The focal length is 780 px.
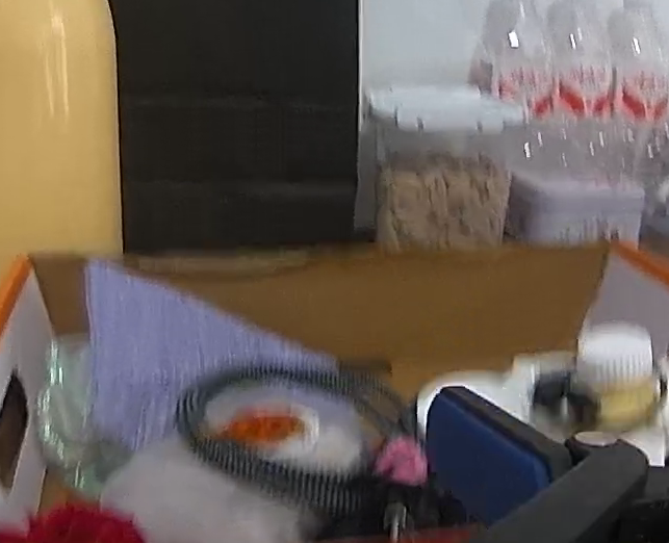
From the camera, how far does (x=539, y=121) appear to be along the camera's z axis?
655 millimetres

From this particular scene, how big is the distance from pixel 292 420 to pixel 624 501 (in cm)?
18.2

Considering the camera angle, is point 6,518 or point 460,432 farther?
point 6,518

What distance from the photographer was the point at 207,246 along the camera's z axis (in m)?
0.574

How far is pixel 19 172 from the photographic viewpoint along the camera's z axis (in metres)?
0.398

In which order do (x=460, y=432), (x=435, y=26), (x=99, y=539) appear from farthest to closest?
(x=435, y=26) > (x=99, y=539) > (x=460, y=432)

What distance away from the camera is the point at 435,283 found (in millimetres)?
418

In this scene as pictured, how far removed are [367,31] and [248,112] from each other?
17.1cm

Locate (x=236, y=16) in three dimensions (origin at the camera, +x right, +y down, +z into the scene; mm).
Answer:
(-66, -181, 529)

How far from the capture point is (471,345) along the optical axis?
1.435 ft

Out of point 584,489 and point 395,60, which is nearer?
point 584,489

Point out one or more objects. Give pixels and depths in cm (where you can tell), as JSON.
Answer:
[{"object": "yellow jug", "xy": [10, 70], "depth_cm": 37.8}, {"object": "black paper bag", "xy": [229, 28], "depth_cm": 53.1}, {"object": "purple cloth", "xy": [177, 340], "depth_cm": 32.1}, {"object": "coiled black cable", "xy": [291, 423]}, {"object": "glass bowl", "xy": [73, 423]}]

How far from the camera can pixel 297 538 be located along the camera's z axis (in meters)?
0.228

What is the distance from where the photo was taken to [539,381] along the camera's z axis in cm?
29.3

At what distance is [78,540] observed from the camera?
208mm

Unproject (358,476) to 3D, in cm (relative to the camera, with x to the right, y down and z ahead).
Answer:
(0.9, 6.5, 24.1)

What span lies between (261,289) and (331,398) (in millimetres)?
109

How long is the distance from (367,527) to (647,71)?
0.580m
